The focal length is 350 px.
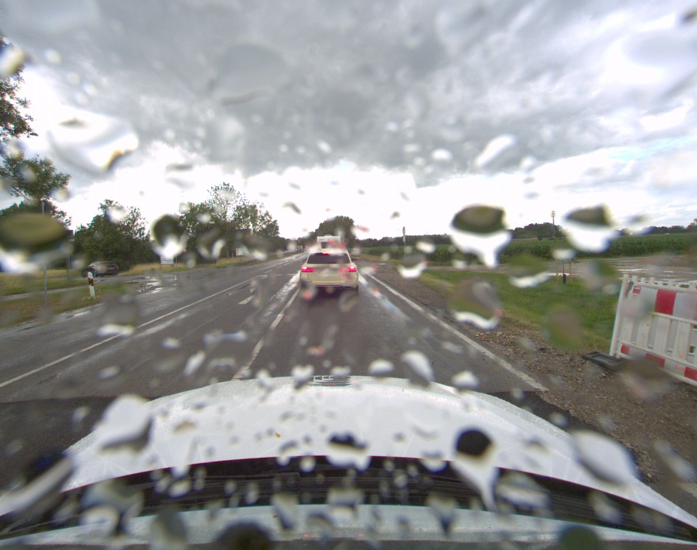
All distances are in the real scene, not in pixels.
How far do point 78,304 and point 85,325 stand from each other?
13.7 ft

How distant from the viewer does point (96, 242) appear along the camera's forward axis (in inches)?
1889

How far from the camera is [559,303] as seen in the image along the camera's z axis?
11855mm

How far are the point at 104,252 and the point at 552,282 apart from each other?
179ft

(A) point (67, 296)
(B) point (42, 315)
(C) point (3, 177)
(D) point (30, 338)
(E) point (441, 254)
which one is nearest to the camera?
(D) point (30, 338)

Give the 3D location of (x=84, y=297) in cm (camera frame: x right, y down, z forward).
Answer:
(-1006, 86, 1251)

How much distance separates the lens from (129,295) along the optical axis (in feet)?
41.4

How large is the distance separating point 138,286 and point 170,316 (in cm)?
1162

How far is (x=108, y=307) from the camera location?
10059 mm

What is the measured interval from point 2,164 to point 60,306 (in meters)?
8.78

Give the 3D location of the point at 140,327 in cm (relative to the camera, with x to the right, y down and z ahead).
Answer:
(-423, 105, 682)

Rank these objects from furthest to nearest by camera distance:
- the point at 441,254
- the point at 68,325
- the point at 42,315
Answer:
the point at 441,254 → the point at 42,315 → the point at 68,325

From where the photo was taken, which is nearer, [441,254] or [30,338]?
[30,338]

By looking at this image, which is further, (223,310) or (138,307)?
(138,307)

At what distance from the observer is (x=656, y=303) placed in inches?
168

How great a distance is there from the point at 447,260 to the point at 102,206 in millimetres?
48718

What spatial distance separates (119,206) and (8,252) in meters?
16.3

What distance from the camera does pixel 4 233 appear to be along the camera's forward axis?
47204 millimetres

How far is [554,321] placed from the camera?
8.32m

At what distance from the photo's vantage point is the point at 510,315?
777 cm

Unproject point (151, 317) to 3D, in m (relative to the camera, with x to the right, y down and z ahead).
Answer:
(-4.63, 0.99, 7.87)

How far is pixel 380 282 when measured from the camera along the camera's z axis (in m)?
14.8

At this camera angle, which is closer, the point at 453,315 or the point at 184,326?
the point at 184,326
